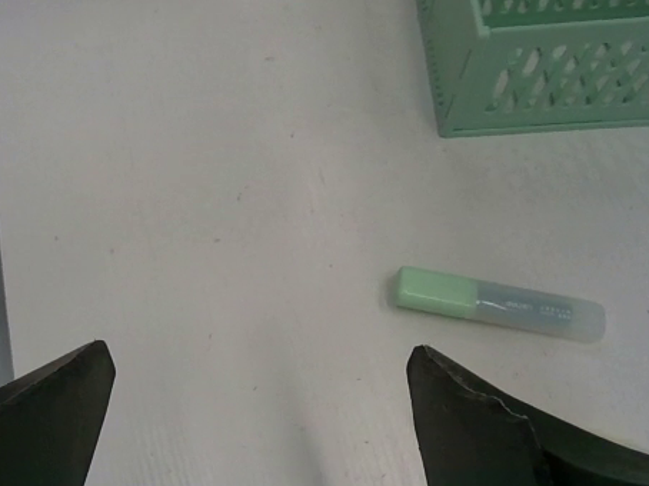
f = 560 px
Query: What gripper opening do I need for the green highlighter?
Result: About 2.3 cm.
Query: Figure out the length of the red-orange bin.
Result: I don't see the red-orange bin anywhere in the frame.
